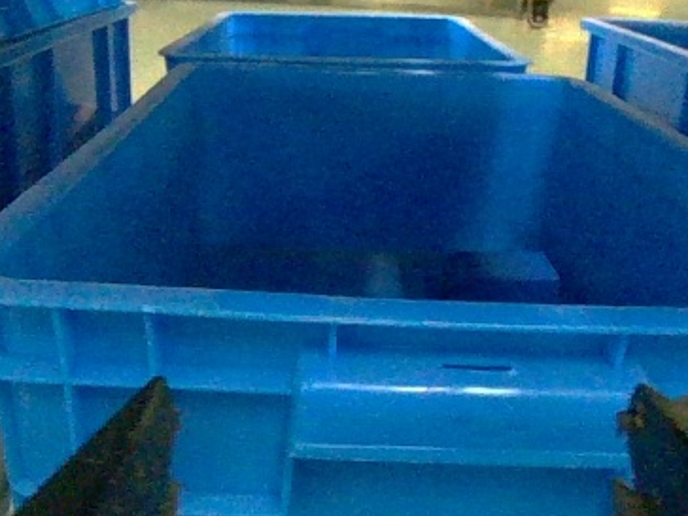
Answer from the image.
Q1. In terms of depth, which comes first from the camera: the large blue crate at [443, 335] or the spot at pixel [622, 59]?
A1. the large blue crate at [443, 335]

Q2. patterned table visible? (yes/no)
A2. no

